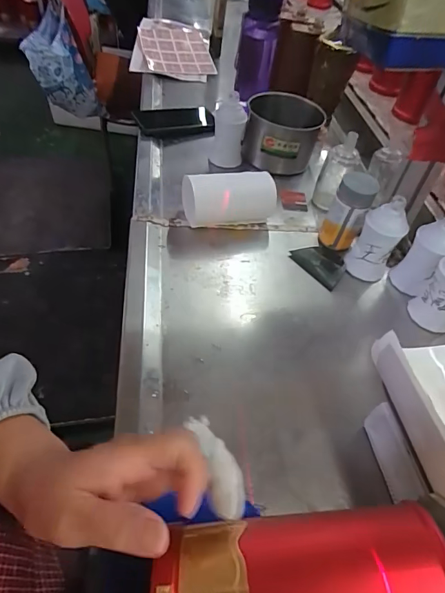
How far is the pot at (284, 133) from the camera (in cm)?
73.2
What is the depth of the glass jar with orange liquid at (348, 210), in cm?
58.0
